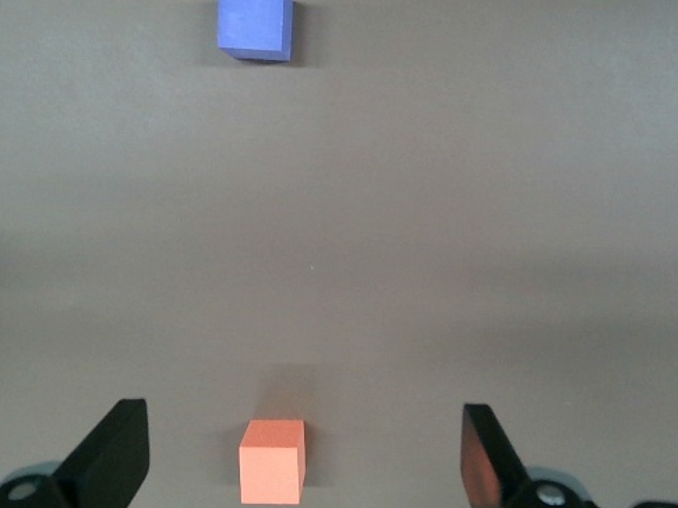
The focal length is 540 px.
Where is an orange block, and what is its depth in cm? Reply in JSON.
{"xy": [272, 448], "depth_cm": 54.5}
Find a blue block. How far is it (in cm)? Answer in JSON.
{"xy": [253, 9], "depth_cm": 48.6}
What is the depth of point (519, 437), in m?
0.594
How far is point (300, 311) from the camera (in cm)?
58.2
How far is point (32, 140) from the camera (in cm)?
56.6
